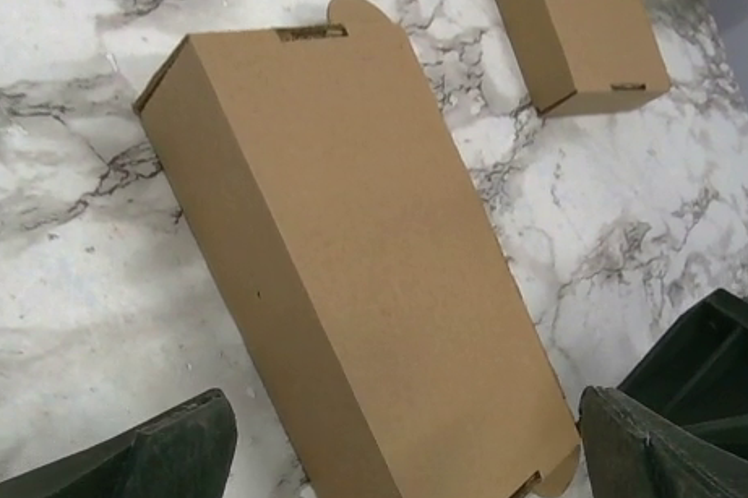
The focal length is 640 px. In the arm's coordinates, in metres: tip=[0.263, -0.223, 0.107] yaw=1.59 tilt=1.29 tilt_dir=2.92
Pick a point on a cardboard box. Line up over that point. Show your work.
Cardboard box: at (318, 176)
Going straight down, the gripper lands at: (233, 447)
Offset right in the image ≈ -0.005 m (measured in the arm's xy plane; from this camera angle, the point appears right of the landing spot)
Offset up in the image ≈ 0.078 m
Image right, in the arm's axes = (cos(yaw), sin(yaw)) = (cos(1.59), sin(1.59)) = (-0.019, 1.000)
Image up, in the arm's axes = (-sin(yaw), cos(yaw)) = (-1.000, -0.019)
Move = offset right · image right + offset up · image up = -0.005 · (-0.019, 1.000) + 0.078 · (-1.000, -0.019) = (-0.078, -0.006) m
Goal = tip + move = (0.263, -0.223) + (-0.078, -0.006) = (0.185, -0.229) m
Distance to move = √((-0.078)² + (-0.006)²) = 0.078 m
Lined up to begin with (within 0.02 m)? 0.078 ≥ 0.02, so no
